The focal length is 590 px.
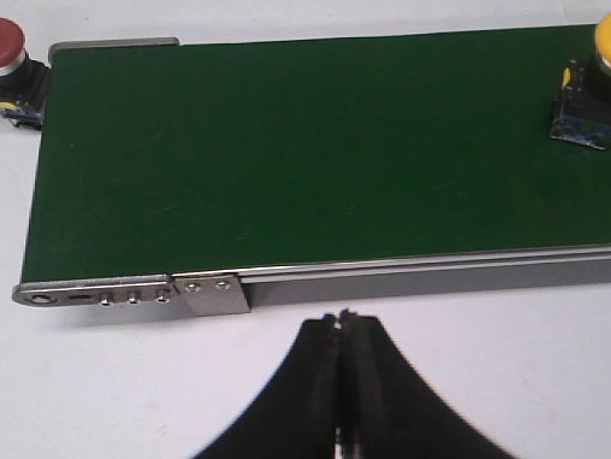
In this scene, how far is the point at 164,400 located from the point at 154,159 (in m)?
0.139

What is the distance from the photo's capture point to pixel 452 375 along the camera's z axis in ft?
1.155

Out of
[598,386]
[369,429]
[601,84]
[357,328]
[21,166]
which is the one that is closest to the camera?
[369,429]

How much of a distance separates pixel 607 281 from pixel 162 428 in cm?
28.8

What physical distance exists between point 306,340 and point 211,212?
223mm

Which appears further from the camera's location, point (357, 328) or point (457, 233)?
point (457, 233)

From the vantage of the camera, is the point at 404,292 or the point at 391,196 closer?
the point at 391,196

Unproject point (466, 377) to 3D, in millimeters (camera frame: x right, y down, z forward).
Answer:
(96, 89, 352)

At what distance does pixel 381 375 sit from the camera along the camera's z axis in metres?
0.088

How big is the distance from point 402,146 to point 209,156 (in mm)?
110

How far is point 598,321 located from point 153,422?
275 mm

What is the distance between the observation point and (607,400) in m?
0.344

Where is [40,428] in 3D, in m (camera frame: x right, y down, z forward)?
(-0.150, 0.112, 0.347)

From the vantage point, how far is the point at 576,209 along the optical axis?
1.038ft

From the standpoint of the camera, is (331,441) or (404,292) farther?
(404,292)

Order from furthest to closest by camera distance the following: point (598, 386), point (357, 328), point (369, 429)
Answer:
point (598, 386)
point (357, 328)
point (369, 429)

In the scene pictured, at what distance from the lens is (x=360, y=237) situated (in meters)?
0.314

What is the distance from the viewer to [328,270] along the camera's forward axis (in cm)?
31.4

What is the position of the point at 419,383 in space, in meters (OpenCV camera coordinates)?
(0.017, 0.023, 0.087)

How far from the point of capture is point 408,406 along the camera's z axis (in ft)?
0.256

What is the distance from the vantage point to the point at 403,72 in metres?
0.357

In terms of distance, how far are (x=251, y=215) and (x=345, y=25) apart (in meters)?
0.214

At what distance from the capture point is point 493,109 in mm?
345
